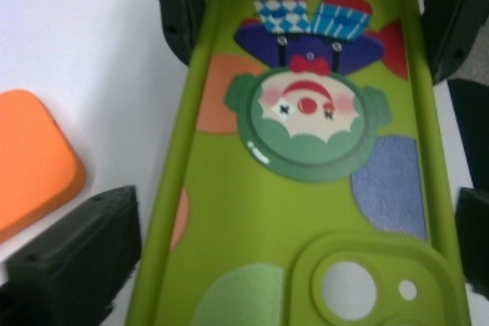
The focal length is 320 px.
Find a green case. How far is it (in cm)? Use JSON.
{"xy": [302, 254], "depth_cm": 7.4}
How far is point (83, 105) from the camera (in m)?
0.188
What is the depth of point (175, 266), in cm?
7.3
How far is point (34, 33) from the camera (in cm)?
20.9
